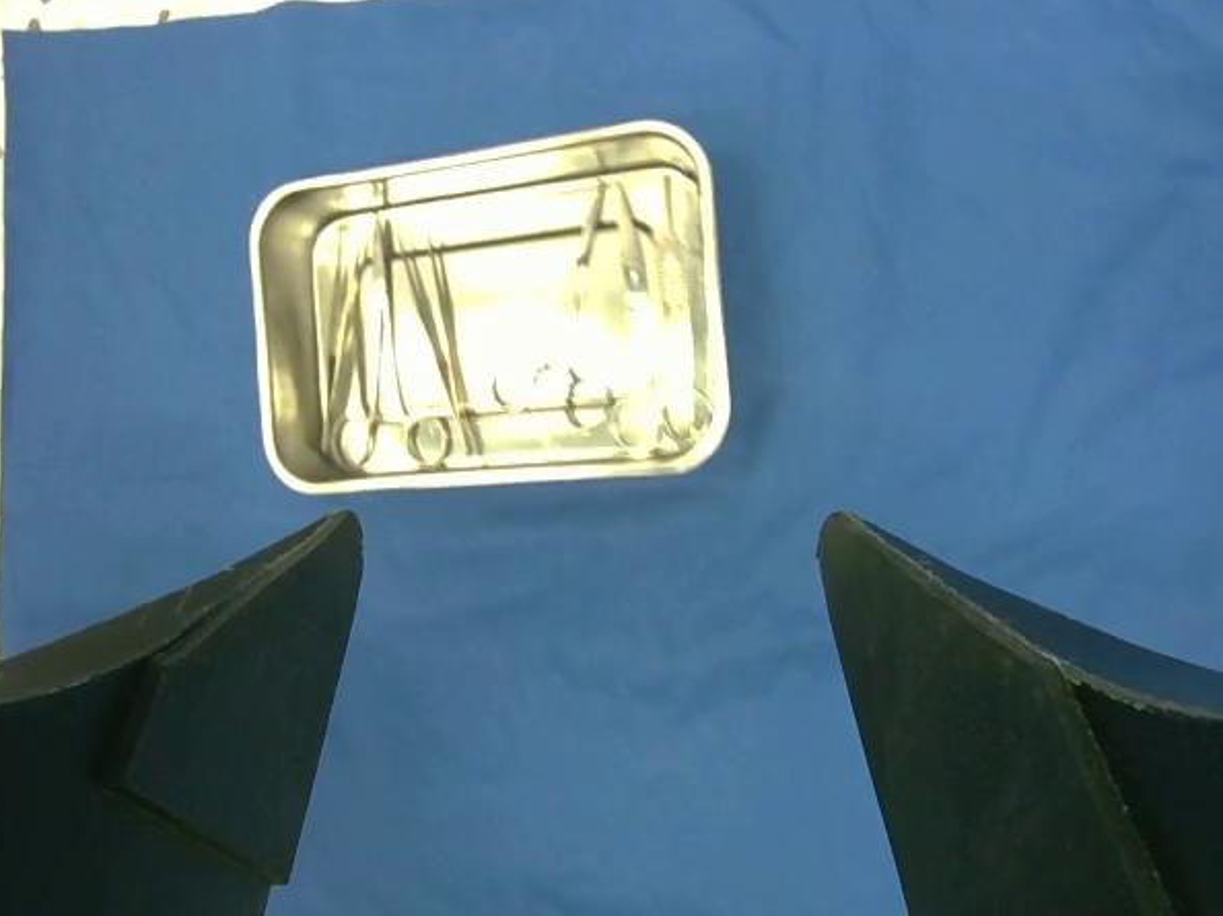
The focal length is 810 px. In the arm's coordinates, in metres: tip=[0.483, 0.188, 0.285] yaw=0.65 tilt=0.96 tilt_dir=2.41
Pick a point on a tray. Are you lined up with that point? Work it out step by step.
Tray: pixel (486, 318)
Where the gripper would land if lowered straight down: (735, 498)
Offset right in the picture ~ -0.131 m
Offset up in the picture ~ 0.096 m
Picture right, in the arm's axes = (cos(yaw), sin(yaw)) = (cos(0.65), sin(0.65)) = (0.796, 0.605)
Picture up, in the arm's axes = (-sin(yaw), cos(yaw)) = (-0.605, 0.796)
Move = offset right * picture right + offset up * picture up = -0.131 * (0.796, 0.605) + 0.096 * (-0.605, 0.796) = (-0.162, -0.003) m
Target = tip + move = (0.483, 0.188) + (-0.162, -0.003) = (0.321, 0.185) m
Length of the move = sqrt((-0.162)**2 + (-0.003)**2) = 0.162 m
Lined up (within 0.02 m)? 0.162 >= 0.02, so no
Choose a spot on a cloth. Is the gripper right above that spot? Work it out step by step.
Cloth: pixel (966, 134)
Where the gripper would land if lowered straight down: (735, 498)
Offset right in the picture ~ 0.110 m
Offset up in the picture ~ 0.168 m
Picture right, in the arm's axes = (cos(yaw), sin(yaw)) = (cos(0.65), sin(0.65)) = (0.796, 0.605)
Picture up, in the arm's axes = (-sin(yaw), cos(yaw)) = (-0.605, 0.796)
Move = offset right * picture right + offset up * picture up = 0.110 * (0.796, 0.605) + 0.168 * (-0.605, 0.796) = (-0.014, 0.200) m
Target = tip + move = (0.483, 0.188) + (-0.014, 0.200) = (0.469, 0.388) m
Length of the move = sqrt((-0.014)**2 + 0.200**2) = 0.200 m
Lined up (within 0.02 m)? 0.200 >= 0.02, so no
